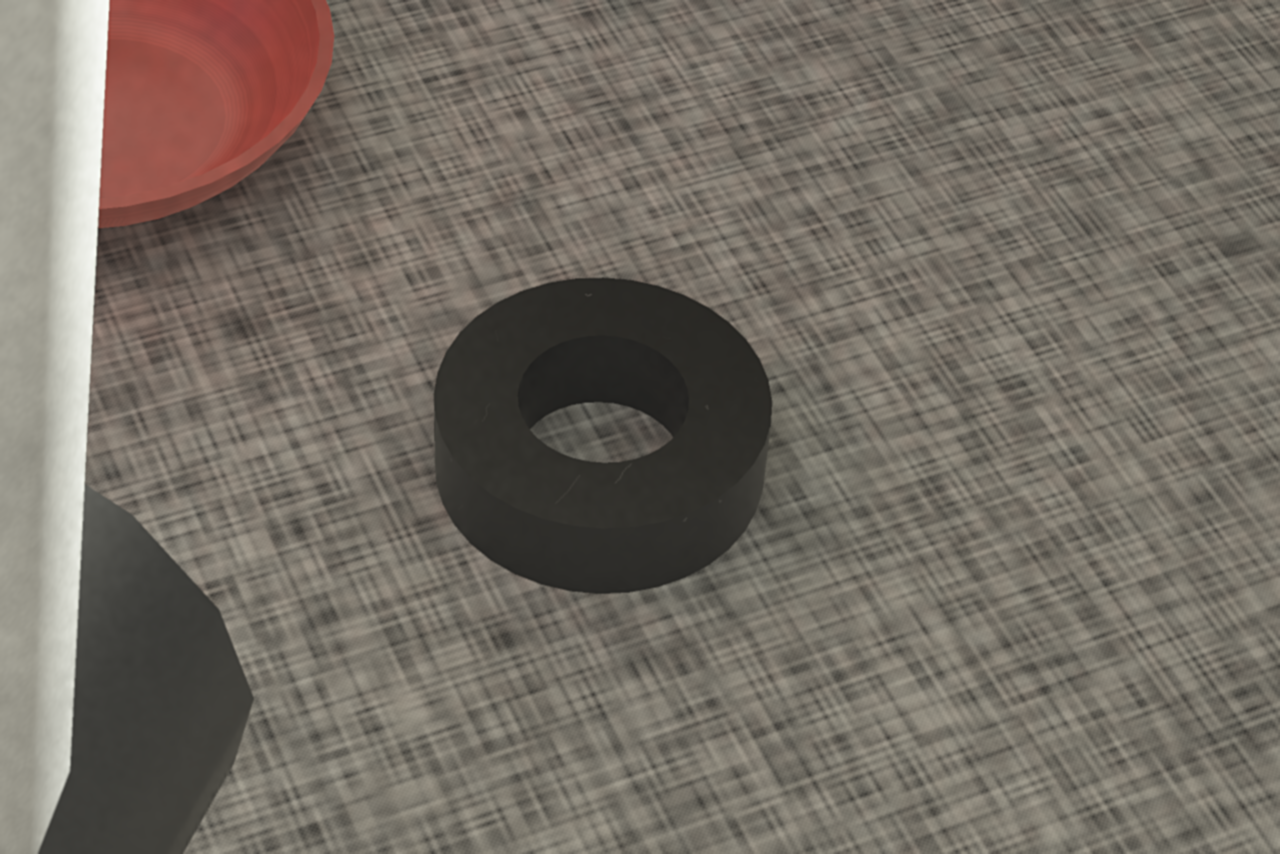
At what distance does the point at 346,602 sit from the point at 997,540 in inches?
4.83

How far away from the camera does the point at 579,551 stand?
49.3 cm

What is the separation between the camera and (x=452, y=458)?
1.634 ft

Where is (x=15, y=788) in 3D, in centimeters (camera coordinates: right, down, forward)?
(-6.8, 3.9, 29.6)

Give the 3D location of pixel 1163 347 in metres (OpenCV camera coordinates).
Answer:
(0.106, -0.016, 0.551)

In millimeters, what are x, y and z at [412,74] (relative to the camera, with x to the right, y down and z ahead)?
(-50, -77, 596)

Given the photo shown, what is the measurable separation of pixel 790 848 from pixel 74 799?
17.4cm

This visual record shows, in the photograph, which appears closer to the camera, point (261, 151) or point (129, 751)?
point (129, 751)

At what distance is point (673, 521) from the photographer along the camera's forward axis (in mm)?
491

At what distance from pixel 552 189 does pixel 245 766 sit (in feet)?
0.512

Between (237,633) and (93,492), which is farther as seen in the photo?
(237,633)

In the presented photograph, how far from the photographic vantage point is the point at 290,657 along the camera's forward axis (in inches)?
19.26

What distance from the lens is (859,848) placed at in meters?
0.468

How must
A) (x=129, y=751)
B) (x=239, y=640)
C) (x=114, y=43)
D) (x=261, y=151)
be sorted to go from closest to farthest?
(x=129, y=751) → (x=239, y=640) → (x=261, y=151) → (x=114, y=43)

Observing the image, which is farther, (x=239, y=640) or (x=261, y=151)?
(x=261, y=151)

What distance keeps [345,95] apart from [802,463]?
0.456ft

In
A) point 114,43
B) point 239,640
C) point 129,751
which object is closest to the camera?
point 129,751

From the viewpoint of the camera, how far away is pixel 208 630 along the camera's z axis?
13.53 inches

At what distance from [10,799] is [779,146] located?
321 millimetres

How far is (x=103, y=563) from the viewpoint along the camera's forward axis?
13.08 inches

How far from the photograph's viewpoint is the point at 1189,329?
555mm

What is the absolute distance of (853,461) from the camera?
52.7cm

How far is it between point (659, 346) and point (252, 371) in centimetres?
8.1
